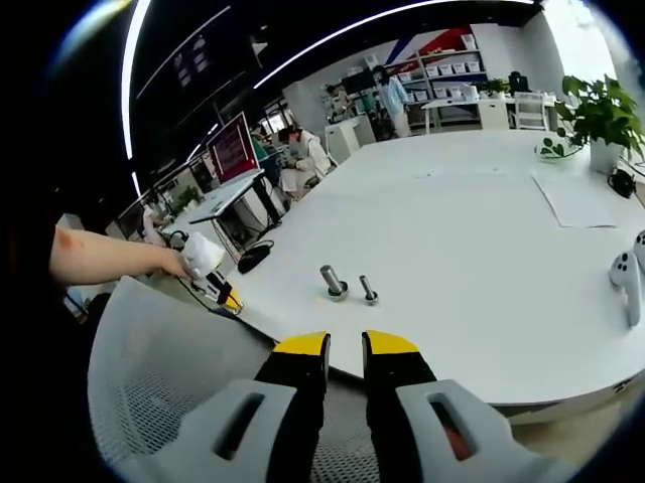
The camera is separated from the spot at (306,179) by 8.0 ft.
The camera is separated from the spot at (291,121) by 17.1 ft.
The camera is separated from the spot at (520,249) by 0.9 ft.
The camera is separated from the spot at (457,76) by 10.6 ft.
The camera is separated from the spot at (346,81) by 11.0 ft.
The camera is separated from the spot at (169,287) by 8.6 ft.
